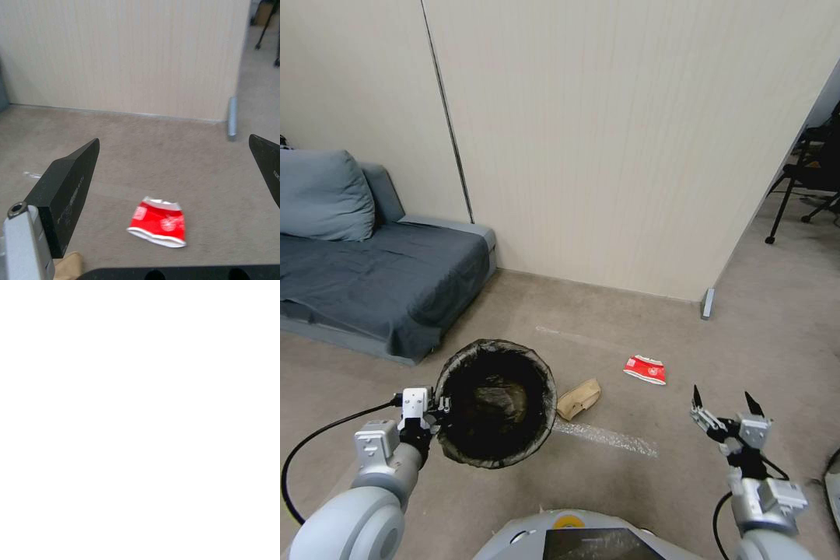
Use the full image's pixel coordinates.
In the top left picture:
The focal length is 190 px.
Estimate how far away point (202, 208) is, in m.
0.62
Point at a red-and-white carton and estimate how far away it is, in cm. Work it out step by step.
Pixel: (157, 226)
Endpoints: (132, 216), (185, 227)
Size in pixels = √((185 − 132)² + (227 − 216)²) = 54 px
Actual size ≈ 15.9 cm
Distance = focal length × actual size ÷ size in pixels = 190 × 15.9 ÷ 54 = 55.9 cm
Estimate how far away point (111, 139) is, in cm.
87.1
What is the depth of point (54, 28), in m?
0.88
